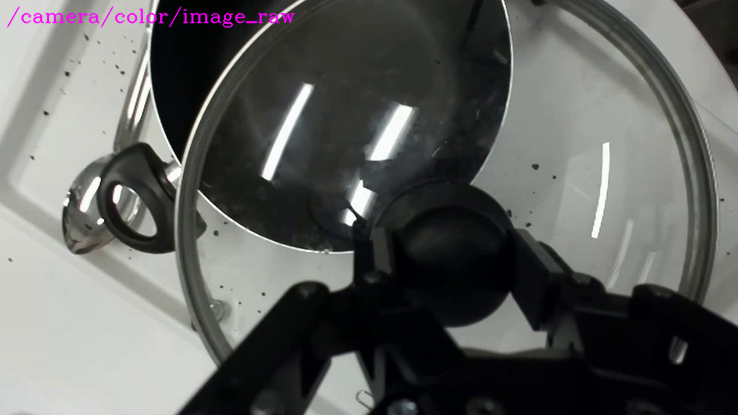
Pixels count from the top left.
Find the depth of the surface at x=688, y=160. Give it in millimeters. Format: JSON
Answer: {"value_mm": 188}
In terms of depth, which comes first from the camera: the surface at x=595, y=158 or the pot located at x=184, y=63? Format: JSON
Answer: {"value": "pot located at x=184, y=63"}
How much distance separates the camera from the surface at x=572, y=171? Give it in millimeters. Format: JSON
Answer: {"value_mm": 382}
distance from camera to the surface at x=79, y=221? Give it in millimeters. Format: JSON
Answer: {"value_mm": 372}
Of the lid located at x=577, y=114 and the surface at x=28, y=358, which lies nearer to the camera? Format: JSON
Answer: {"value": "lid located at x=577, y=114"}
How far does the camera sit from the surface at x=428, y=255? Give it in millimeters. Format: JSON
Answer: {"value_mm": 146}
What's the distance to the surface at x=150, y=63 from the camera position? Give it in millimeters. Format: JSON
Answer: {"value_mm": 291}
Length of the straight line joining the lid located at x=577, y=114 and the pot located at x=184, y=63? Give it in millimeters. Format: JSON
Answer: {"value_mm": 329}
